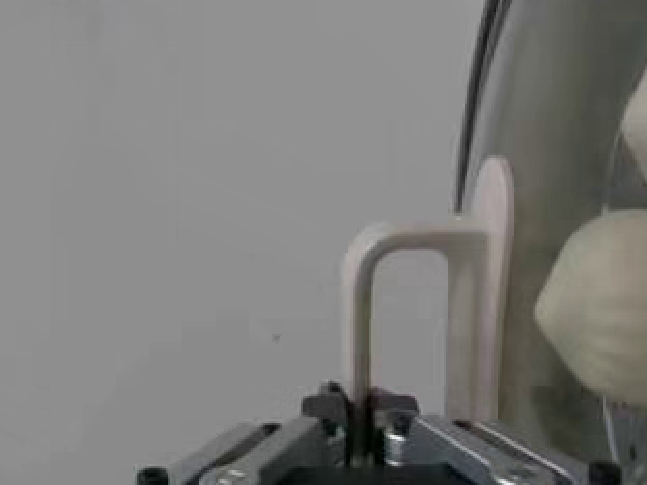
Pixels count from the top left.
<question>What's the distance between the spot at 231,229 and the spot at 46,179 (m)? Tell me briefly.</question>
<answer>The distance is about 0.140 metres.</answer>
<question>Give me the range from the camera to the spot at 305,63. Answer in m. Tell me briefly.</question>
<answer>The spot at 305,63 sits about 0.486 metres away.</answer>
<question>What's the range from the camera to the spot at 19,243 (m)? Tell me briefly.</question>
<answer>Its depth is about 0.505 metres.</answer>
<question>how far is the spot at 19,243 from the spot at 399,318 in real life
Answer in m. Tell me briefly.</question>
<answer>approx 0.289 metres</answer>
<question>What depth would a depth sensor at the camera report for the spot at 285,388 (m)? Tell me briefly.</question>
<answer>Close to 0.522 metres.</answer>
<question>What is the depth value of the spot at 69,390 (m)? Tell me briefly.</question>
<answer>0.519 metres.</answer>
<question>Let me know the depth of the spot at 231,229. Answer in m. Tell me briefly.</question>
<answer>Roughly 0.503 metres from the viewpoint.</answer>
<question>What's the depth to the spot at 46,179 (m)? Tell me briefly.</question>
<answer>It's 0.498 metres away.</answer>
